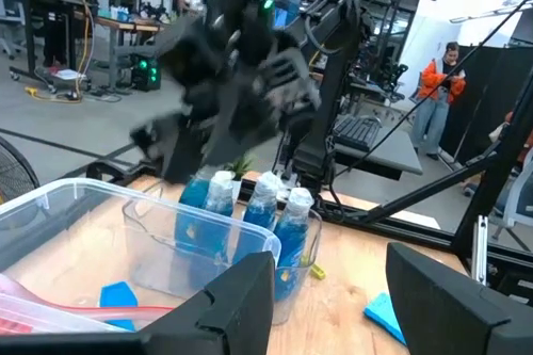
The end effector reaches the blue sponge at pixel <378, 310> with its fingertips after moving 11.4 cm right, 28.2 cm down and 32.9 cm forward.
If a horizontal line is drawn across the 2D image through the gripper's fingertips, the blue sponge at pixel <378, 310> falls below it.
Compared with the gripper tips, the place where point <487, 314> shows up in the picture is lower.
